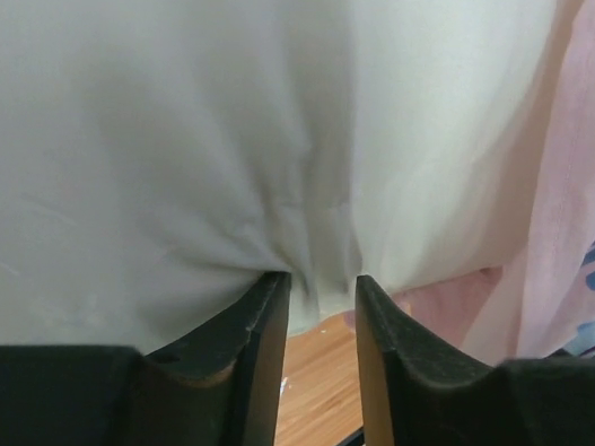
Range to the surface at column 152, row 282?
Roughly 0.122 m.
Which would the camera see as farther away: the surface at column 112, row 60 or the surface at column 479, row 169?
The surface at column 479, row 169 is farther.
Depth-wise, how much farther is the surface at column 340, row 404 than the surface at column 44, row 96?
About 0.265 m further away.
